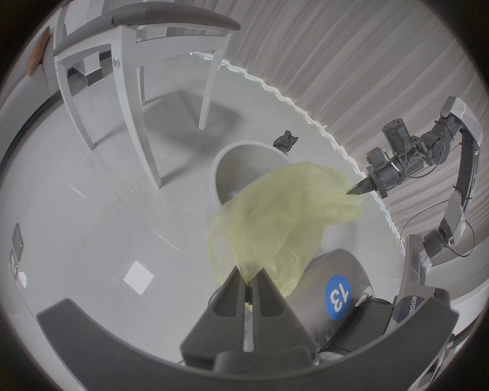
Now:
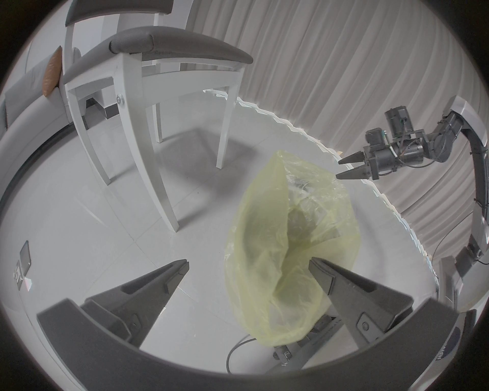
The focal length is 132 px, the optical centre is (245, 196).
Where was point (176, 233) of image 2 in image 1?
[159, 189]
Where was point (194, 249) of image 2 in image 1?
[176, 203]
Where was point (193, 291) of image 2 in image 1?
[176, 241]
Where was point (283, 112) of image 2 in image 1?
[272, 80]
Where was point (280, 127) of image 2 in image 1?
[267, 94]
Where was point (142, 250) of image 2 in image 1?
[128, 206]
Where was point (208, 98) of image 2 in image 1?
[195, 61]
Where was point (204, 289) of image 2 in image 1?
[186, 239]
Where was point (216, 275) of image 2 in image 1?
[196, 226]
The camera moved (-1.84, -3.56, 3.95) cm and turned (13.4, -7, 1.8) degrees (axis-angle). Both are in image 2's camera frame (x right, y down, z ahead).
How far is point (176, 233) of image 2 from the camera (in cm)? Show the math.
Same point in image 1: (159, 189)
Lens distortion: too large to triangulate
Depth by eye ≈ 37.3 cm
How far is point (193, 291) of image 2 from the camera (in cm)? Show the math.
Same point in image 1: (176, 241)
Lens distortion: too large to triangulate
Depth by eye ≈ 29.6 cm
